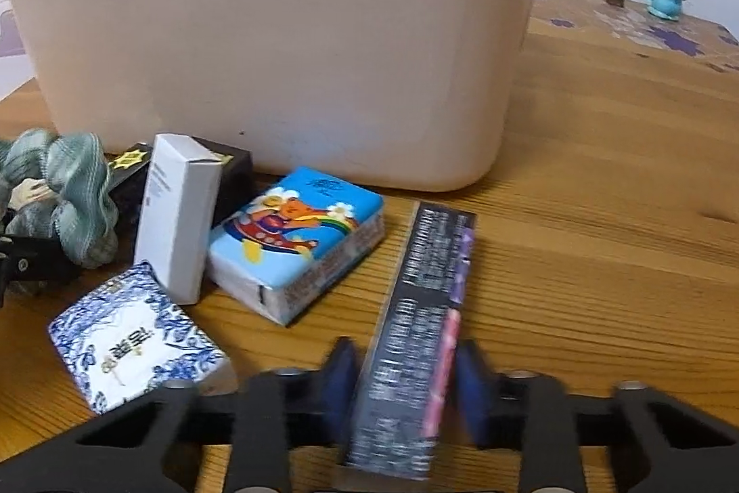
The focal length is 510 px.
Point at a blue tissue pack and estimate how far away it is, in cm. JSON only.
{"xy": [297, 242], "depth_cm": 18.5}
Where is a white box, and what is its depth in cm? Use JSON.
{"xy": [177, 207], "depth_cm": 16.8}
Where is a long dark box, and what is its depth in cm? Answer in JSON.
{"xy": [419, 329], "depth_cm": 15.7}
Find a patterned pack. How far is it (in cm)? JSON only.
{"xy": [137, 347], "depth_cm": 14.6}
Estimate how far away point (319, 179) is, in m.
0.217
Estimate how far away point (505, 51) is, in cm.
19.2
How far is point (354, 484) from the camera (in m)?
0.129
